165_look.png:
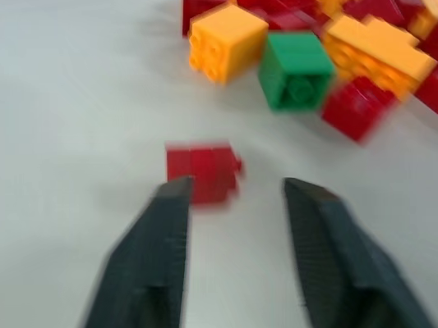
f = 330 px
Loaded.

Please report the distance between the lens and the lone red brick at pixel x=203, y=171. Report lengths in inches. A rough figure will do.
6
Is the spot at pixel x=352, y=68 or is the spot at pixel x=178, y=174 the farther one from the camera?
spot at pixel x=352, y=68
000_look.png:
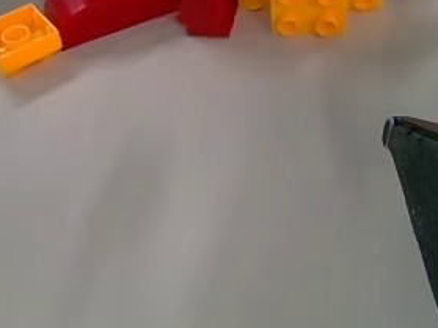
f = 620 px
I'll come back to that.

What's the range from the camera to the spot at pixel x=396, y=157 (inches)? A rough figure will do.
4
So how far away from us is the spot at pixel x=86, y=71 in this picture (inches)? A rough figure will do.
10
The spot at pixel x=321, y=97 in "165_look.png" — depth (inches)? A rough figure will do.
8
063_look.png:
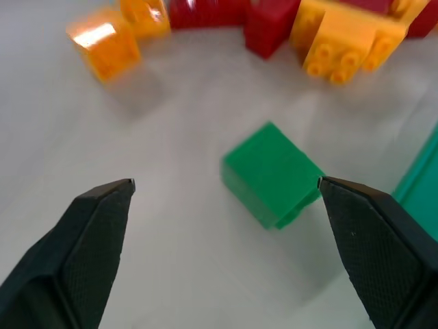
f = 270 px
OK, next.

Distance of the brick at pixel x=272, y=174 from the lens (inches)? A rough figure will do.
5
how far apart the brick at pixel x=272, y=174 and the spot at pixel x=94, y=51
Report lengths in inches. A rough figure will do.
5
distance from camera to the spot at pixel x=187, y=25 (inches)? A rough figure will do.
8
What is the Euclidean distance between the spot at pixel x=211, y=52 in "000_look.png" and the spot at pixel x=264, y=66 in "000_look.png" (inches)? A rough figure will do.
1
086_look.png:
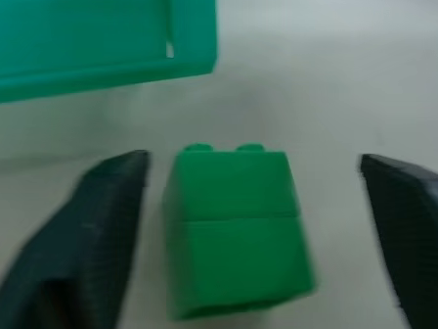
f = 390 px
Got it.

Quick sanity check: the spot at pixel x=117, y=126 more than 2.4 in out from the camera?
Yes
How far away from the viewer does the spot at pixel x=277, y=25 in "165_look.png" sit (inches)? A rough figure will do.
9
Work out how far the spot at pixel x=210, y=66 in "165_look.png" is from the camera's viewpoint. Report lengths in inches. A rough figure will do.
8
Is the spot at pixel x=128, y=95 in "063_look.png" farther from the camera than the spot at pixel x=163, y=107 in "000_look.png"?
No
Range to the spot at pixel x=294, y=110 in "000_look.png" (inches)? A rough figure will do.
9
